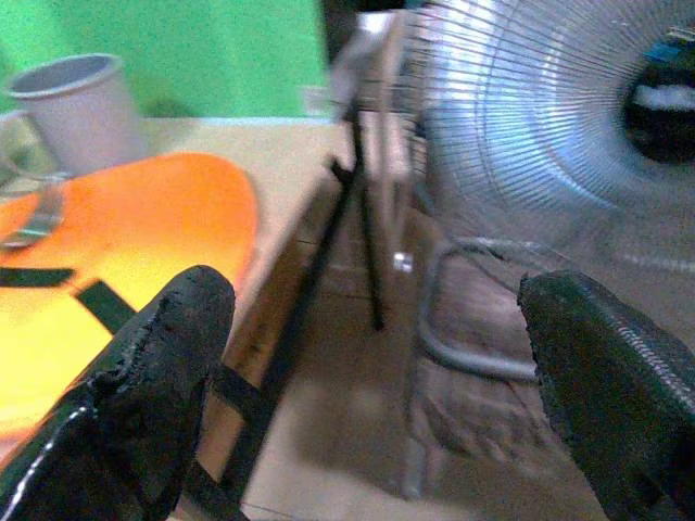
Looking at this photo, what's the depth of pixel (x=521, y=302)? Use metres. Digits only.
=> 0.100
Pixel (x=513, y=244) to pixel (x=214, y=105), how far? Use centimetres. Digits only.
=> 32.9
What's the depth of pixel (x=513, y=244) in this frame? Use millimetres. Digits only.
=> 437
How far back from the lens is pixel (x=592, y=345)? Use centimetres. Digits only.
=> 7.2
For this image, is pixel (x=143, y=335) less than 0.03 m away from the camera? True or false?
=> False
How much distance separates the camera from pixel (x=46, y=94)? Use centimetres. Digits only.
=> 30.8
